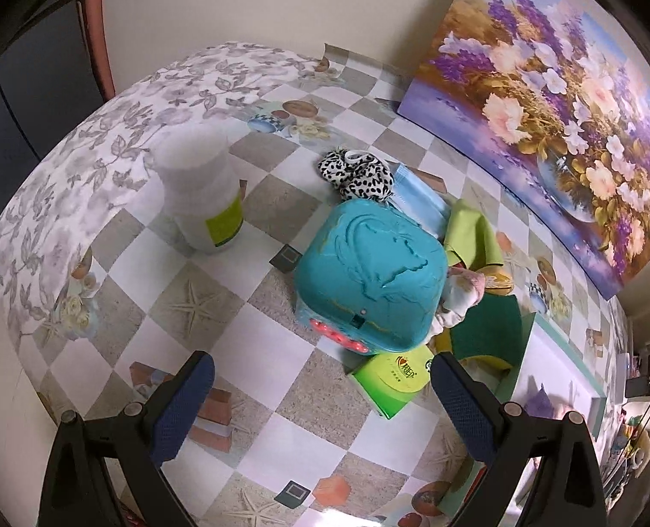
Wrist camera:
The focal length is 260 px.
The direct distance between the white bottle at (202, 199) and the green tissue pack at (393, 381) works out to 18.7 centimeters.
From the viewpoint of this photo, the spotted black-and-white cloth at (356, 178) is 23.8 centimeters away.
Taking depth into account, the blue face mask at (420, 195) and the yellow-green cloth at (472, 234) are 6.7 centimeters apart.
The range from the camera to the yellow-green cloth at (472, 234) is 23.6 centimeters.
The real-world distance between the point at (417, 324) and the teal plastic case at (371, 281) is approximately 3.5 centimeters.
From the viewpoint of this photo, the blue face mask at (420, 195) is 26.0 centimeters away.
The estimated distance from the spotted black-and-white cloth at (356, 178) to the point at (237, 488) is 29.0 centimeters.
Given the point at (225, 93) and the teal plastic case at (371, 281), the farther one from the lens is the point at (225, 93).
